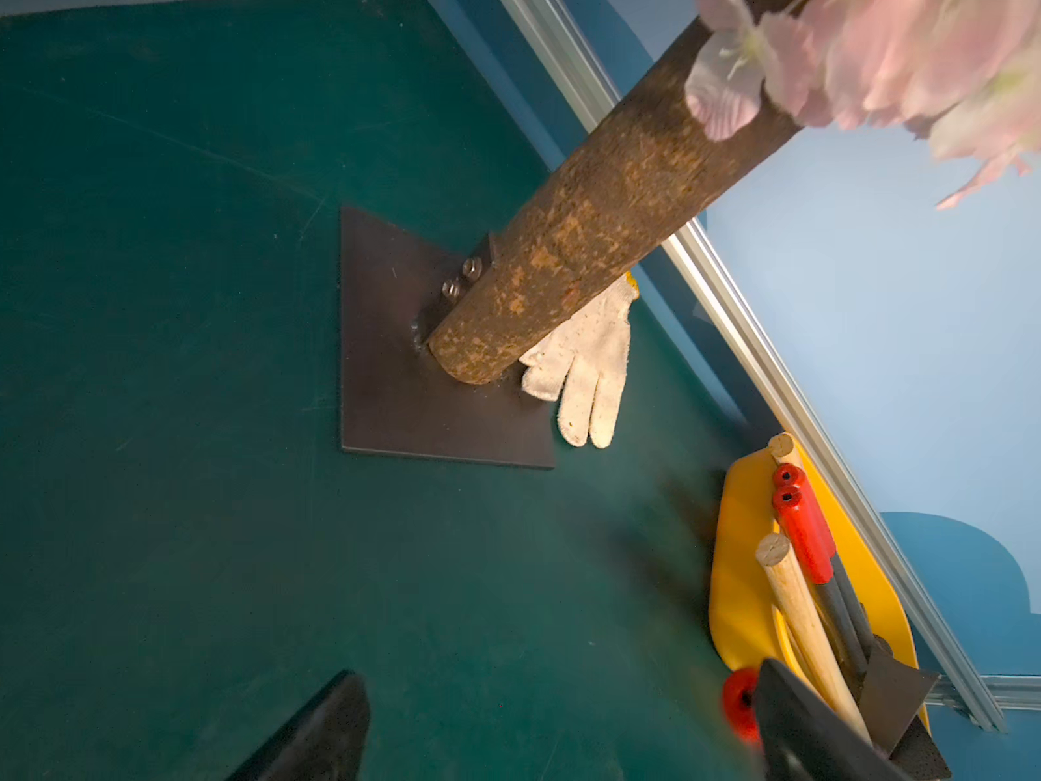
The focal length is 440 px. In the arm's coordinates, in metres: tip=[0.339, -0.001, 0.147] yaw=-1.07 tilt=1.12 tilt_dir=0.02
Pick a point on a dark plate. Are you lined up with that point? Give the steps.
Dark plate: pixel (400, 406)
Spot straight below the gripper: (336, 662)
Offset right in the image ≈ 0.008 m
Offset up in the image ≈ 0.114 m
Image right, in the arm's axes = (cos(yaw), sin(yaw)) = (cos(-1.07), sin(-1.07)) = (0.480, -0.877)
Image up, in the arm's axes = (-sin(yaw), cos(yaw)) = (0.877, 0.480)
Move = offset right × image right + offset up × image up = 0.008 × (0.480, -0.877) + 0.114 × (0.877, 0.480) = (0.104, 0.048) m
Goal = tip + move = (0.339, -0.001) + (0.104, 0.048) = (0.443, 0.047) m
Distance to move = √(0.104² + 0.048²) = 0.115 m
Lined up (within 0.02 m)? 0.115 ≥ 0.02, so no
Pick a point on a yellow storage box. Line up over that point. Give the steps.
Yellow storage box: pixel (738, 540)
Spot straight below the gripper: (336, 662)
Offset right in the image ≈ 0.292 m
Offset up in the image ≈ 0.082 m
Image right, in the arm's axes = (cos(yaw), sin(yaw)) = (cos(-1.07), sin(-1.07)) = (0.480, -0.877)
Image up, in the arm's axes = (-sin(yaw), cos(yaw)) = (0.877, 0.480)
Move = offset right × image right + offset up × image up = 0.292 × (0.480, -0.877) + 0.082 × (0.877, 0.480) = (0.212, -0.217) m
Goal = tip + move = (0.339, -0.001) + (0.212, -0.217) = (0.551, -0.218) m
Distance to move = √(0.212² + (-0.217)²) = 0.303 m
Lined up before moving (within 0.02 m)? 0.303 ≥ 0.02, so no
